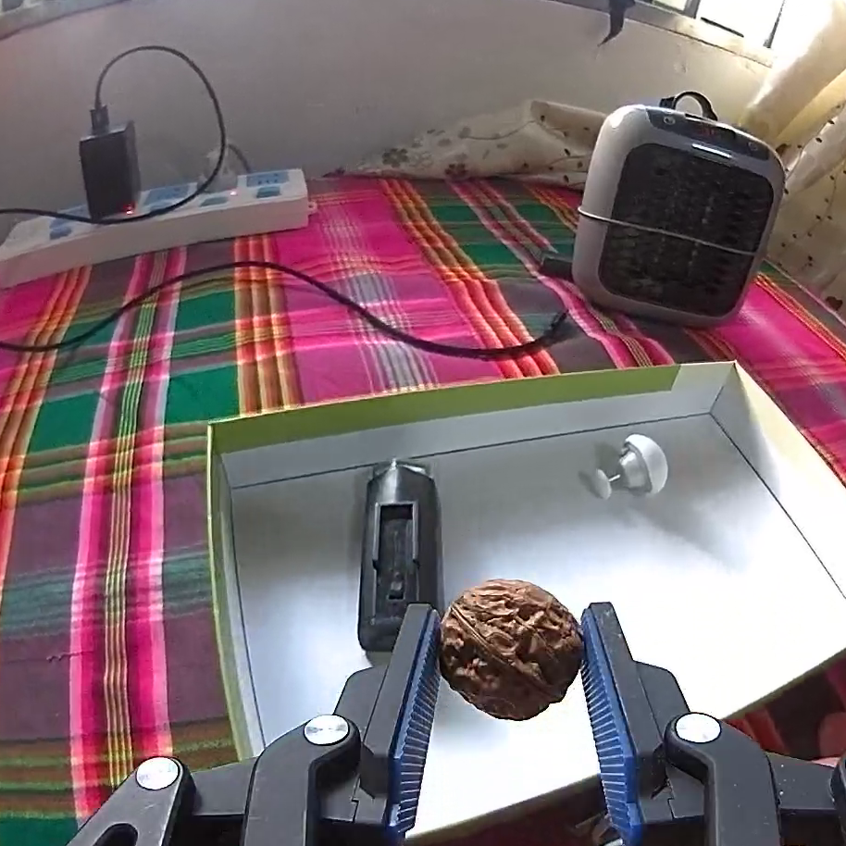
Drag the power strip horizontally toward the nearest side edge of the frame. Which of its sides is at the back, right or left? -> Right.
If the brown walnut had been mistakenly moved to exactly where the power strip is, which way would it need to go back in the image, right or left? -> Right.
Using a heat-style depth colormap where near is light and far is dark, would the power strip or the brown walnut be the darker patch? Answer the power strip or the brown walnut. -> The power strip.
